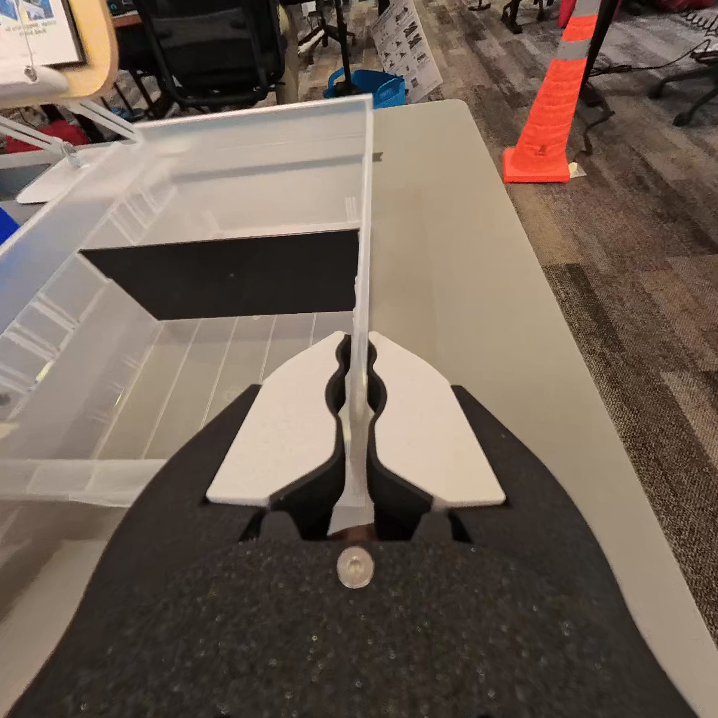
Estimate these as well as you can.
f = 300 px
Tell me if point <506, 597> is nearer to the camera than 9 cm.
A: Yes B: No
A: Yes
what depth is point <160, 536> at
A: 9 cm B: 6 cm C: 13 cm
B: 6 cm
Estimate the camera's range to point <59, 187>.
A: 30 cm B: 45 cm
B: 45 cm
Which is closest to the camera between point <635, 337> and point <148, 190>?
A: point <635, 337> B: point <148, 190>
B: point <148, 190>
